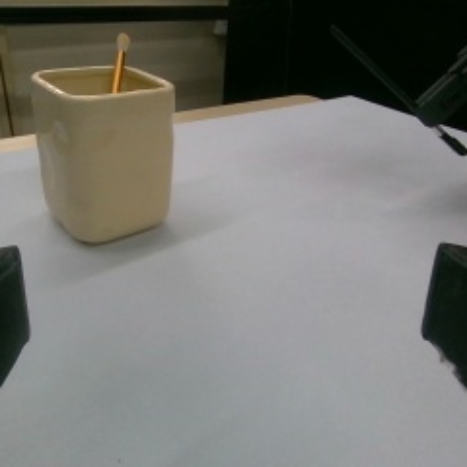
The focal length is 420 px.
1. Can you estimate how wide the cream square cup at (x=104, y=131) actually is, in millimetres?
Close to 96 mm.
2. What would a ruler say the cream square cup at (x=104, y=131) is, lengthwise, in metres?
Somewhere around 0.137 m.
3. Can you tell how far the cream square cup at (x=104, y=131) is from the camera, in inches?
It's roughly 10.4 in from the lens.
